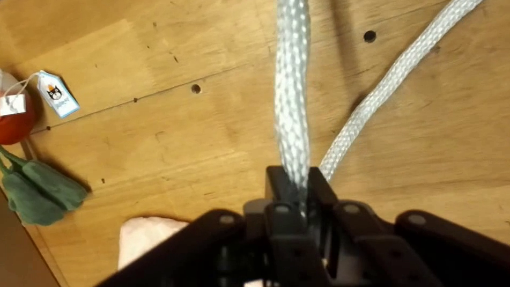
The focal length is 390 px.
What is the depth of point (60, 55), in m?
0.43
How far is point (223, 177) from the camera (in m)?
0.41
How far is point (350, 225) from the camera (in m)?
0.12
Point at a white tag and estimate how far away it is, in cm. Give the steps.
Pixel: (56, 94)
Endpoints: (40, 71), (69, 114)
Size in the image = √((69 - 40)² + (114 - 71)²) = 52 px
Physical size ≈ 5.6 cm
Depth = focal length · physical size / size in the image = 390 · 5.6 / 52 = 42.0 cm
